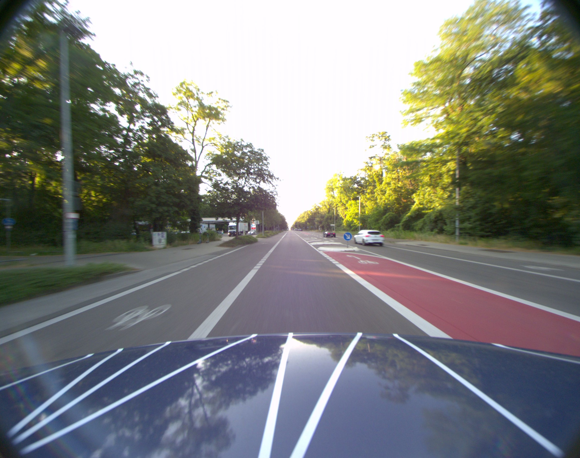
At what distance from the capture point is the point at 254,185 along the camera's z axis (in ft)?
78.5

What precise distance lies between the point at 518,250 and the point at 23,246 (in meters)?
41.7

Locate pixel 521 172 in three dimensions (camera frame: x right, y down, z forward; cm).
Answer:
(1074, -272, 949)

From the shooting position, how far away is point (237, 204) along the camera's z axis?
20.6 metres

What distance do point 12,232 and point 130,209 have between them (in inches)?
754

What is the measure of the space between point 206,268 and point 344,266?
6.23 m

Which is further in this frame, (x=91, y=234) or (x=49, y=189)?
(x=49, y=189)

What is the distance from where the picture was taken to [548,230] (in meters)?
12.6

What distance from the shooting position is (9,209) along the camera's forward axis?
2138 centimetres

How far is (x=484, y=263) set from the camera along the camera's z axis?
9476 mm

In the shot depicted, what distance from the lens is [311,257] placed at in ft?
37.4

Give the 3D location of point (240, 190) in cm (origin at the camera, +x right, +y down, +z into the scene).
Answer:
(-482, -384, 1926)

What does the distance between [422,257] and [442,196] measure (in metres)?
18.7

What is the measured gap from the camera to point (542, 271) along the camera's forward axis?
7.61m

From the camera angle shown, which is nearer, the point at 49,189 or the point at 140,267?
the point at 140,267

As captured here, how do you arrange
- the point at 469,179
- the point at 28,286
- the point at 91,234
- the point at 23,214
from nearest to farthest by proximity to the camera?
1. the point at 28,286
2. the point at 469,179
3. the point at 91,234
4. the point at 23,214

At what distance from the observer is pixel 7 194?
2428 cm

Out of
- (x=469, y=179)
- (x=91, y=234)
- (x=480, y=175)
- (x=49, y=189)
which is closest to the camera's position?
(x=480, y=175)

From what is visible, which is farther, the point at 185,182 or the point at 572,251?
the point at 185,182

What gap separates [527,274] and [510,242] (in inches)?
410

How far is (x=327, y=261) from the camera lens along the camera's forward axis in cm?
1005

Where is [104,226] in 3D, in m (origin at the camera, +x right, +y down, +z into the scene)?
(-19.50, -0.45, 21.32)

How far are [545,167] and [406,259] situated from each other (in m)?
6.28
